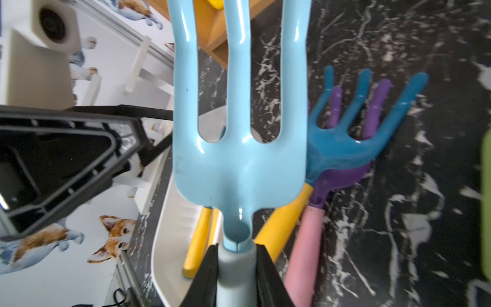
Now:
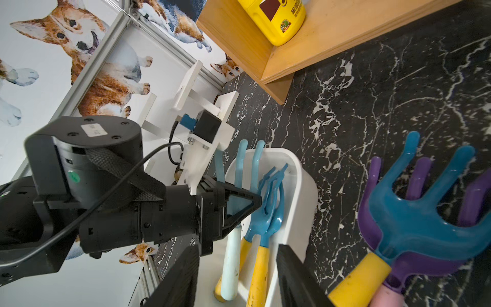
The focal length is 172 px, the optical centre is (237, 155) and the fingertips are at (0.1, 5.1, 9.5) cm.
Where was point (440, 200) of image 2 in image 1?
[351, 124]
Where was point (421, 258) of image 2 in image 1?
[335, 172]
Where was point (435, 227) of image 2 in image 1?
[345, 146]
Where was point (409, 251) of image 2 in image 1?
[327, 169]
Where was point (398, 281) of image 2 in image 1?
[319, 198]
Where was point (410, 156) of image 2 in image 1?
[329, 92]
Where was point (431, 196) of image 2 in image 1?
[343, 122]
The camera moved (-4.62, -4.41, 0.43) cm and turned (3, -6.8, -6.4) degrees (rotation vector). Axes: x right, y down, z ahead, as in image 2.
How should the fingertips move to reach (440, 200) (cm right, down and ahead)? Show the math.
Match in image 1: (351, 124)
Lens distortion: small
Without the rotation = (351, 124) rotated by (-3, 6.8, 6.4) degrees = (385, 146)
Shift in x = 385 − 440 = -55 px
Pixels from centre = 385 − 237 = 148 px
Depth = (focal length × move right − pixels from centre × move ahead) ÷ shift = (172 × (-4.62) − 148 × 0.43) ÷ (-55) = (-794.64 − 63.64) ÷ (-55) = -858.28 ÷ (-55) = 15.6 cm
Right of the camera ≈ 18.5 cm
Down from the camera ≈ 3.8 cm
From the fingertips = (right, down, depth) − fingertips = (18.5, 3.8, 15.6) − (0.1, 5.1, 9.5) = (18.4, -1.3, 6.1) cm
Between the fingers? no
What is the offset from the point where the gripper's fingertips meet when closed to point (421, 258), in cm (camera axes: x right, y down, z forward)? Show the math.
Match in image 1: (335, 172)
Lens distortion: small, but non-square pixels can throw off triangulation
Depth by eye ≈ 14.1 cm
Right of the camera ≈ 15.1 cm
Down from the camera ≈ 7.8 cm
From the fingertips = (right, down, depth) − fingertips = (15.1, 7.8, 14.1) − (0.1, 5.1, 9.5) = (15.0, 2.7, 4.6) cm
Between the fingers? no
